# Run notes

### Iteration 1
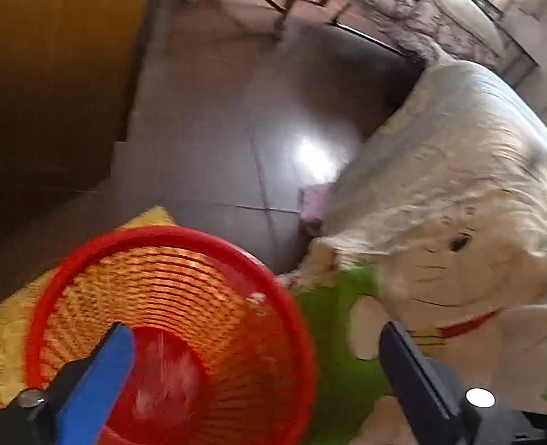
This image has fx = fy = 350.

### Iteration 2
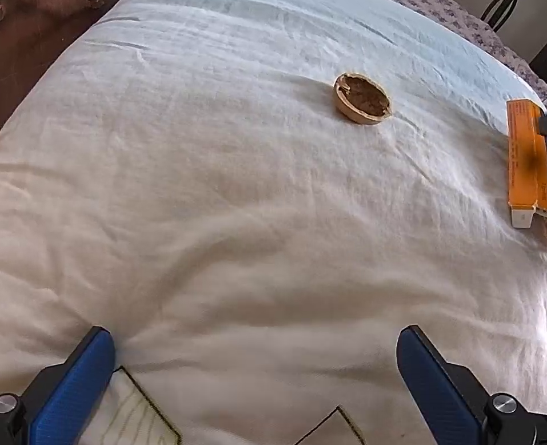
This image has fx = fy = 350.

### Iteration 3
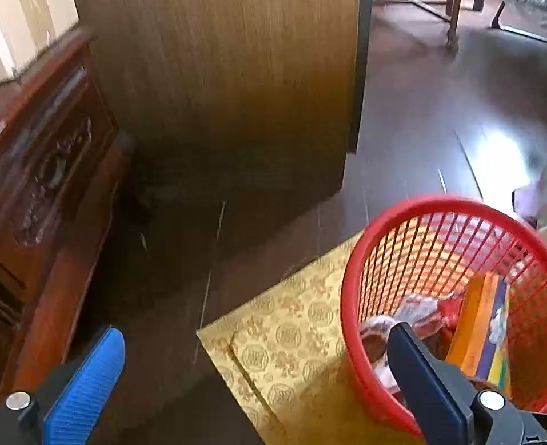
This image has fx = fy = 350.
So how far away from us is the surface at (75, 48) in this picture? About 37.9 centimeters
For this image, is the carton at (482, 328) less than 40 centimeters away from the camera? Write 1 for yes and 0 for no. 1
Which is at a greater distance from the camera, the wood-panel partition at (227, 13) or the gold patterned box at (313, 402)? The wood-panel partition
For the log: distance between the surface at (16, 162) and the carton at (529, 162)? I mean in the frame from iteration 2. About 30.2 centimeters
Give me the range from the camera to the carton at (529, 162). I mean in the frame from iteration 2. About 19.8 centimeters
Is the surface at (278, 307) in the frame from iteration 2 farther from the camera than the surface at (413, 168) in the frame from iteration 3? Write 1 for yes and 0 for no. 0
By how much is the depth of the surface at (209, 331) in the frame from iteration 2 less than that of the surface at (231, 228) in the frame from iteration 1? 62.1 centimeters
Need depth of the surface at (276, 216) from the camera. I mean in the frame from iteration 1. About 80.5 centimeters
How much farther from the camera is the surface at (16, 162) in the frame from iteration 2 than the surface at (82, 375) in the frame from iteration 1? 4.8 centimeters
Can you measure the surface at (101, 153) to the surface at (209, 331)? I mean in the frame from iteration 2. About 8.6 centimeters
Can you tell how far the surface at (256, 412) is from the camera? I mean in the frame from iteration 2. About 10.2 centimeters
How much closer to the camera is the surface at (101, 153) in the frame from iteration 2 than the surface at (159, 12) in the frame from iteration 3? 32.3 centimeters
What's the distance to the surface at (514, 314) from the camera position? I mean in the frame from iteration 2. About 15.5 centimeters
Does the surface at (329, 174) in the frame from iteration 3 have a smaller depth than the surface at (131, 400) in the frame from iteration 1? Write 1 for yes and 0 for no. 0
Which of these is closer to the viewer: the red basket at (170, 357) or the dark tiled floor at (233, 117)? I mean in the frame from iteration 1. The red basket
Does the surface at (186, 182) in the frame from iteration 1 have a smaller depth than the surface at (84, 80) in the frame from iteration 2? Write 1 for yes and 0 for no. 0
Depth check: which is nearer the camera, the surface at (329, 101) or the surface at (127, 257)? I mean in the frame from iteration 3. The surface at (329, 101)
